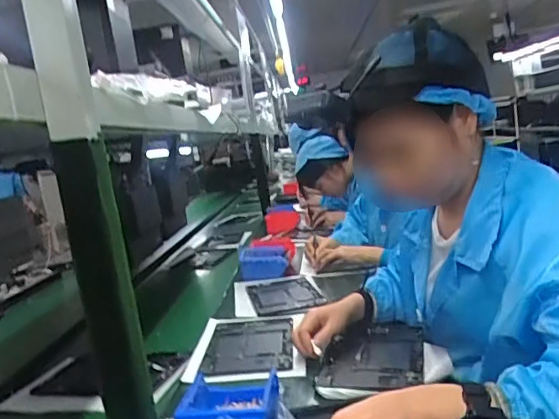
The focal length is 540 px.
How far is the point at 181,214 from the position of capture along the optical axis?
2065 mm

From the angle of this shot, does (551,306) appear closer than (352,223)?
Yes

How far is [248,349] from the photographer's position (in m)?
0.94

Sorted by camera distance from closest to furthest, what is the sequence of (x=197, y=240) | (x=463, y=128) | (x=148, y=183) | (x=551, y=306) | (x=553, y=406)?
(x=553, y=406) → (x=551, y=306) → (x=463, y=128) → (x=148, y=183) → (x=197, y=240)

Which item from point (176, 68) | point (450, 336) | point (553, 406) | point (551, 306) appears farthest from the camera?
point (176, 68)

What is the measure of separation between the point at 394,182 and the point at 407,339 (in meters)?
0.31

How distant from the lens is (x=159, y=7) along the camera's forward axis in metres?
1.95

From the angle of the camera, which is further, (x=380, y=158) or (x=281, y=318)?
(x=281, y=318)

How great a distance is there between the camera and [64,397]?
2.828 feet

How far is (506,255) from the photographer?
0.66m

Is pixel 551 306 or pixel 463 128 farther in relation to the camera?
pixel 463 128

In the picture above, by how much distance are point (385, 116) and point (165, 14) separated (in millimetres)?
1579

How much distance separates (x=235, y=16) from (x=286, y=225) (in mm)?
1018

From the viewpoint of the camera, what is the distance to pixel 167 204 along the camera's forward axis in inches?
73.80

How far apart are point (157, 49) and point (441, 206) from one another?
1.58 m

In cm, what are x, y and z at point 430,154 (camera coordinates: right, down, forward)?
(18.7, -6.8, 67.2)

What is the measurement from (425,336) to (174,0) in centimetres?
145.9

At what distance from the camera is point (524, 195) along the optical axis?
64.2 centimetres

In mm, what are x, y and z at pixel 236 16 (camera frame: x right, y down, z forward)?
(-190, -848, 2372)

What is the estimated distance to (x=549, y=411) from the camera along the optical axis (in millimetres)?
509

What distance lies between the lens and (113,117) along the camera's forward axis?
0.72 meters

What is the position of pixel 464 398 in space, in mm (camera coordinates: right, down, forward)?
(187, 191, 546)

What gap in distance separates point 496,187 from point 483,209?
0.03m
